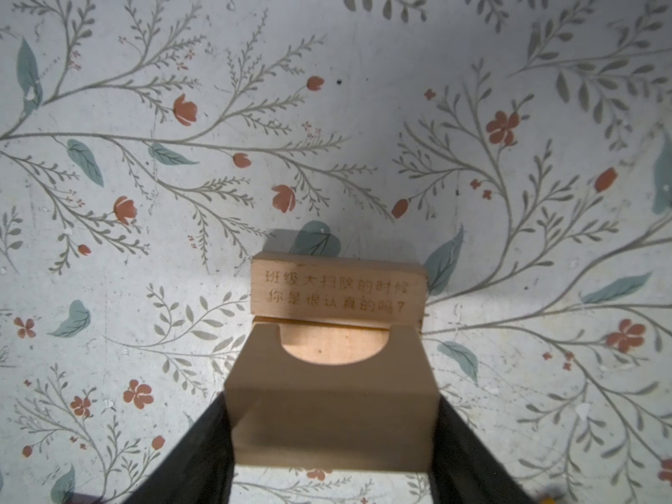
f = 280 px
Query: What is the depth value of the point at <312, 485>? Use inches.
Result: about 6.2in
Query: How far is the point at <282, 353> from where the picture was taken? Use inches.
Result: about 3.6in
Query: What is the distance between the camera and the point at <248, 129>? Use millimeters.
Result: about 123mm
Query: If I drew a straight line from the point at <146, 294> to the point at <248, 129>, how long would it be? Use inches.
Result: about 3.6in
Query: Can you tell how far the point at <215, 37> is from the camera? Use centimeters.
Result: about 11.6cm
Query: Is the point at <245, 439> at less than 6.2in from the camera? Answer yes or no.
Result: yes
